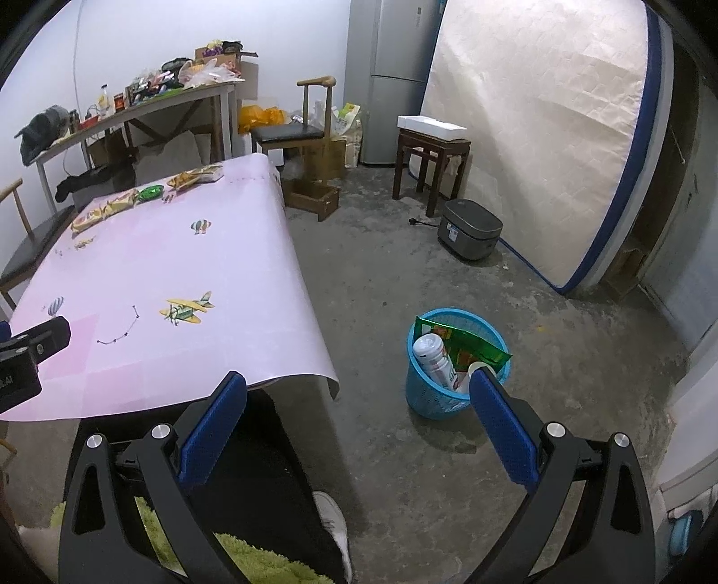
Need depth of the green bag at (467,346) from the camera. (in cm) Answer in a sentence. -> The green bag at (467,346) appears at a camera distance of 58.0 cm.
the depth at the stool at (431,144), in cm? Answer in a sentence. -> The stool at (431,144) sits 123.6 cm from the camera.
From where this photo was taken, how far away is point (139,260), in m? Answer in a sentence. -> Point (139,260) lies at roughly 0.325 m from the camera.
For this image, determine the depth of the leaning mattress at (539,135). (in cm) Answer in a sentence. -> The z-distance from the camera to the leaning mattress at (539,135) is 97.0 cm.
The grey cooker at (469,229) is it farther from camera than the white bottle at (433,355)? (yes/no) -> Yes
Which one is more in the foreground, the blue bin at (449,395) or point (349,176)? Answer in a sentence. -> Measured from the camera, the closer of the blue bin at (449,395) and point (349,176) is the blue bin at (449,395).
